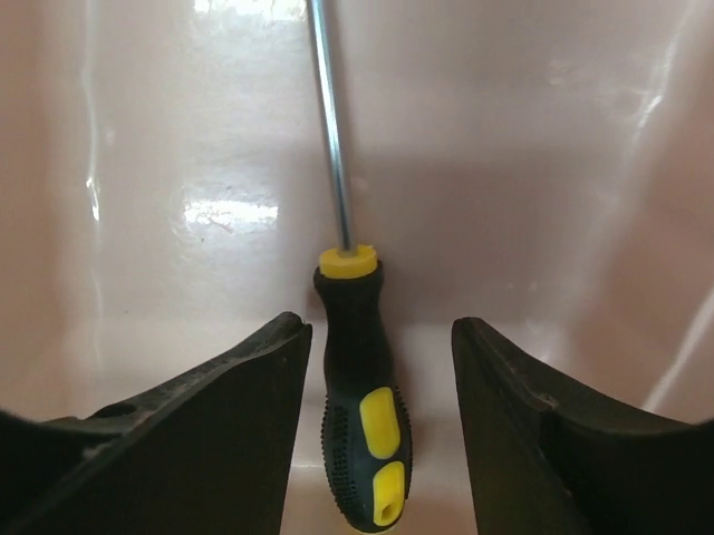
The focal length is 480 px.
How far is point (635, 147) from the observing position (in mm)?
129

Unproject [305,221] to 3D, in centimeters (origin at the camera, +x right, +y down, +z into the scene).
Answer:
(-1.5, -1.4, 14.7)

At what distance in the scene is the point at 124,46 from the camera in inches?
4.96

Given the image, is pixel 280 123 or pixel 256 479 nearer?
pixel 256 479

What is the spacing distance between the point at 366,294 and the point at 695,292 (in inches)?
3.50

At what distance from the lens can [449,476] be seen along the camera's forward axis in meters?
0.196

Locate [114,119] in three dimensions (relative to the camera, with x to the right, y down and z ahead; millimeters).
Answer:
(-66, -40, 135)

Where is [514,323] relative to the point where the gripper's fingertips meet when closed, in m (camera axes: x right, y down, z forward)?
(0.046, 0.001, 0.011)

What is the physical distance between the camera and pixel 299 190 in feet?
0.466

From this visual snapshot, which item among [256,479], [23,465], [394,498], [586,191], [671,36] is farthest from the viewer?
[394,498]

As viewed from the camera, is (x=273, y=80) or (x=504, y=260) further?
(x=504, y=260)

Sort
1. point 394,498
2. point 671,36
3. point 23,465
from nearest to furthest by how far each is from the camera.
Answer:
1. point 23,465
2. point 671,36
3. point 394,498

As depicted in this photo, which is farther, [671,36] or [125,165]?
[125,165]

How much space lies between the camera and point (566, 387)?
84 millimetres

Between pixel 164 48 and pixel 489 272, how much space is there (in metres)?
0.112

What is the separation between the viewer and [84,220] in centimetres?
14.6

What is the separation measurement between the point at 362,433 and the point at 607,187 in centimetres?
10.4

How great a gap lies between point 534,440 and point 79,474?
0.054m

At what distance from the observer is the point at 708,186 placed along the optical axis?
11.6cm

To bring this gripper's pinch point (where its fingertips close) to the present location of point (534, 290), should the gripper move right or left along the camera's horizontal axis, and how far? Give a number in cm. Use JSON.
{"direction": "right", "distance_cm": 5.1}

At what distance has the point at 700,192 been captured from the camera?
118mm

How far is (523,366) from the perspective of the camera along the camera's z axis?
95mm

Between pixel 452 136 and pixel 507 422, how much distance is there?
81mm

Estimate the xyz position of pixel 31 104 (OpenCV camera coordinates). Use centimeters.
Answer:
(-8.0, -4.0, 12.3)

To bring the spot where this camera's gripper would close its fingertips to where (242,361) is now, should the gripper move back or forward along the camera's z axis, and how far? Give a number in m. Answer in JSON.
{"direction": "back", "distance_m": 0.050}

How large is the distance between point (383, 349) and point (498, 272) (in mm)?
44

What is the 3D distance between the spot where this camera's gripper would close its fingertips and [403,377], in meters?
0.035
